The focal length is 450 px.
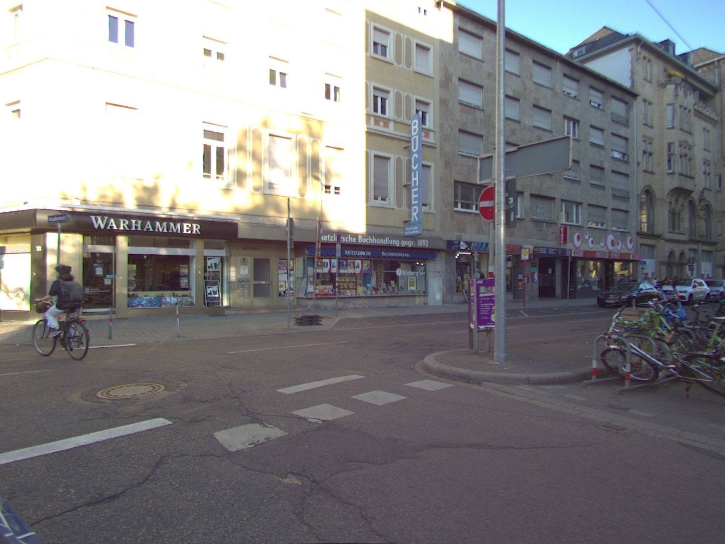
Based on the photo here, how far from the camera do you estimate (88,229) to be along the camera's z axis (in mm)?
14728

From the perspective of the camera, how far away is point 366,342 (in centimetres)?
1093

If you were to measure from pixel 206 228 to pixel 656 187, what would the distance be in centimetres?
4008

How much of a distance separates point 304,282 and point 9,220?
10969 millimetres

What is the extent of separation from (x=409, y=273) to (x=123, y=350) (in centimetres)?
1600

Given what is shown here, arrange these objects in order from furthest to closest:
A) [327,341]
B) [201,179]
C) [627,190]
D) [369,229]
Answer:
[627,190] → [369,229] → [201,179] → [327,341]

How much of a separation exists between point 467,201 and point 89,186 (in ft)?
70.0

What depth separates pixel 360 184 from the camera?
2197 cm

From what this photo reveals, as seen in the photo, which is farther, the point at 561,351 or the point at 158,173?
the point at 158,173

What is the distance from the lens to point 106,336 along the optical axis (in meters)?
12.0

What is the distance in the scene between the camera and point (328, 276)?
2194 centimetres

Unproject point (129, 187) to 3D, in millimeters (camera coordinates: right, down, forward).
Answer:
(-8399, -2945, 15998)

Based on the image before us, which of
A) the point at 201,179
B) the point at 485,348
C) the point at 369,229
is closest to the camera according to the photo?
the point at 485,348

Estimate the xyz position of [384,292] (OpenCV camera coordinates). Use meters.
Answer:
(1.14, 1.02, 23.75)

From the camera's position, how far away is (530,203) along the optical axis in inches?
1190

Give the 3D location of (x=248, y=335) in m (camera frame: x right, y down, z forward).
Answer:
(-3.16, 1.73, 12.48)

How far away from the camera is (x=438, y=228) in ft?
82.1

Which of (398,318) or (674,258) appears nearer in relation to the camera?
(398,318)

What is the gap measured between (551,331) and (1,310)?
18.3m

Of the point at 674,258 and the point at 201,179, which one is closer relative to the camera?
the point at 201,179

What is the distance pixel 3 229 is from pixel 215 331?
26.3 feet

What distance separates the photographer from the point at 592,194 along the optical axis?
3430cm

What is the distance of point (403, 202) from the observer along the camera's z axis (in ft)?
77.4
